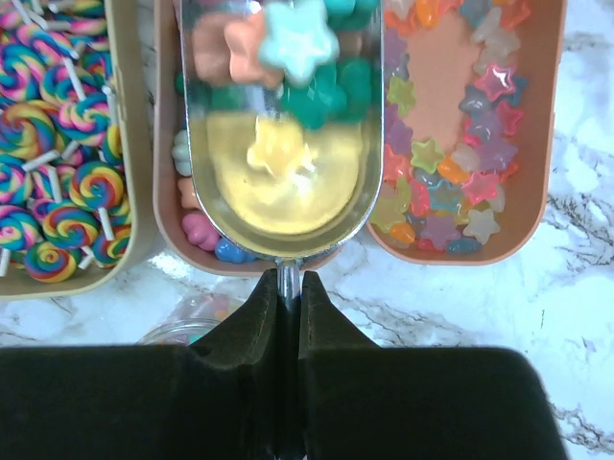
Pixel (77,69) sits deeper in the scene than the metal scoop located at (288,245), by 0.060 metres.
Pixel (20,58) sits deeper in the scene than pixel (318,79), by 0.063 metres.
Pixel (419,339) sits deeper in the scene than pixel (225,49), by 0.130 metres.
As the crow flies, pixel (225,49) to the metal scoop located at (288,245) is 0.065 metres.
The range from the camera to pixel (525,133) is 0.207 metres.
